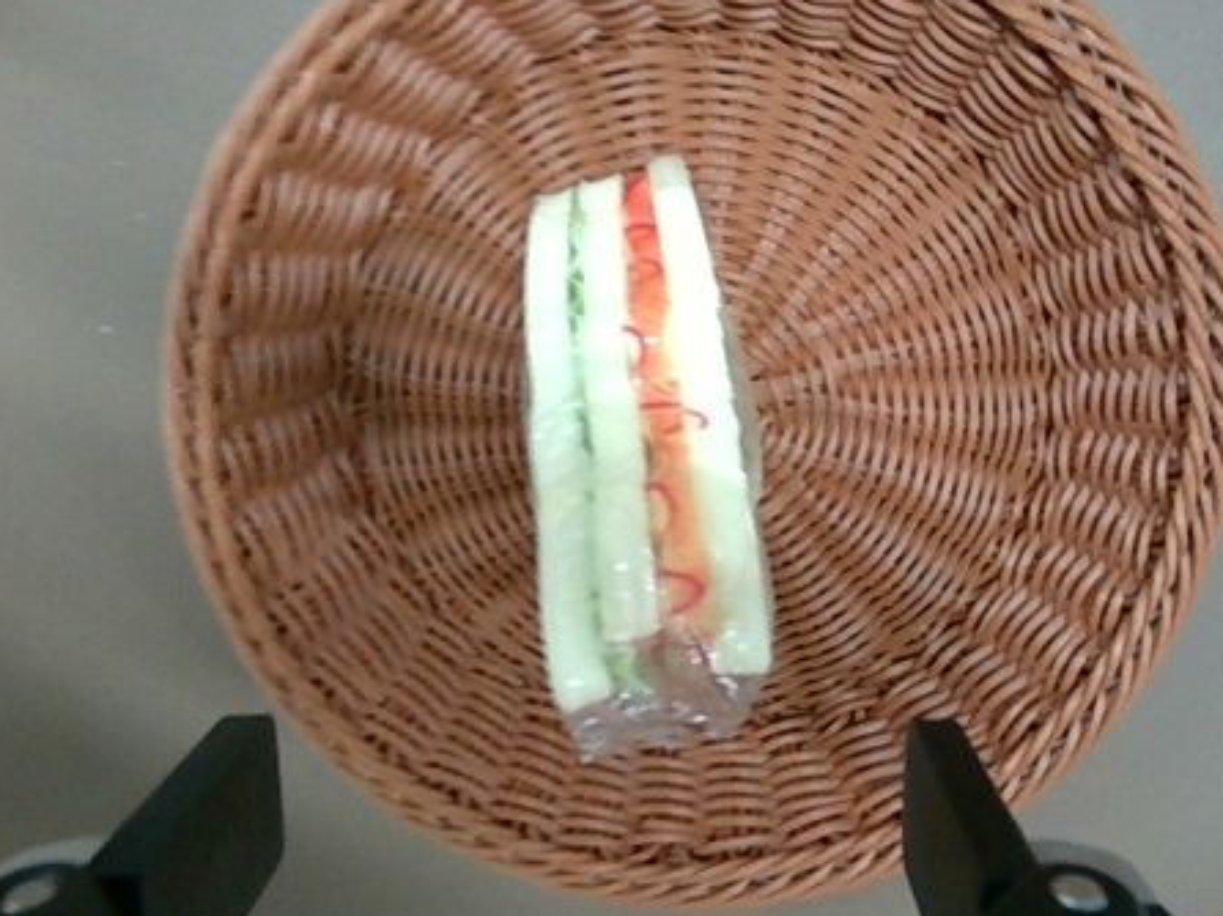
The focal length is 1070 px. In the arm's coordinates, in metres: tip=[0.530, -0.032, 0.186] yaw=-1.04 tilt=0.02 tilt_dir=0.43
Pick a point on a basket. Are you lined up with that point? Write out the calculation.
Basket: at (1004, 272)
Going straight down, the gripper lands at: (619, 600)
Gap right in the image ≈ 0.112 m
Gap up in the image ≈ 0.065 m
Image right, in the arm's axes = (cos(yaw), sin(yaw)) = (cos(-1.04), sin(-1.04)) = (0.506, -0.862)
Image up, in the arm's axes = (-sin(yaw), cos(yaw)) = (0.862, 0.506)
Move = gap right × image right + gap up × image up = 0.112 × (0.506, -0.862) + 0.065 × (0.862, 0.506) = (0.113, -0.064) m
Goal = tip + move = (0.530, -0.032) + (0.113, -0.064) = (0.643, -0.096) m
Length of the move = √(0.113² + (-0.064)²) = 0.130 m
Lined up (within 0.02 m)? 0.130 ≥ 0.02, so no
